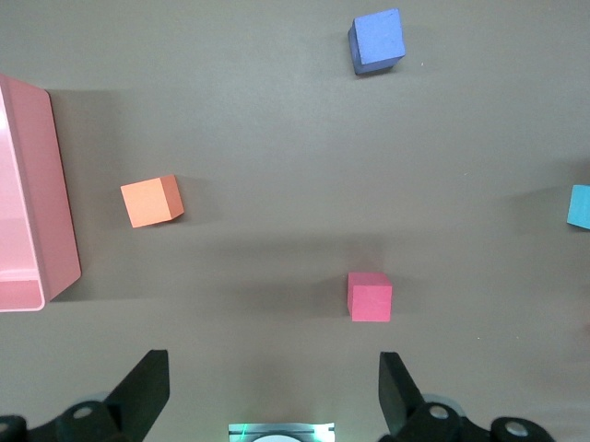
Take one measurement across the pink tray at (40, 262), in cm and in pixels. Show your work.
Actual size ≈ 31.5 cm
Edge pixels: (40, 88), (40, 308)
Size in the image = 308 − 88 = 220 px
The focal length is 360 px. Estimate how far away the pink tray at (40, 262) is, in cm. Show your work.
Distance = focal length × actual size ÷ size in the image = 360 × 31.5 ÷ 220 = 51.5 cm
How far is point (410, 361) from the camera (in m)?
0.624
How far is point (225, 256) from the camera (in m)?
0.585
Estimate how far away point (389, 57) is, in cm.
46.8
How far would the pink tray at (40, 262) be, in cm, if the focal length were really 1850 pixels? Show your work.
Distance = focal length × actual size ÷ size in the image = 1850 × 31.5 ÷ 220 = 264.9 cm
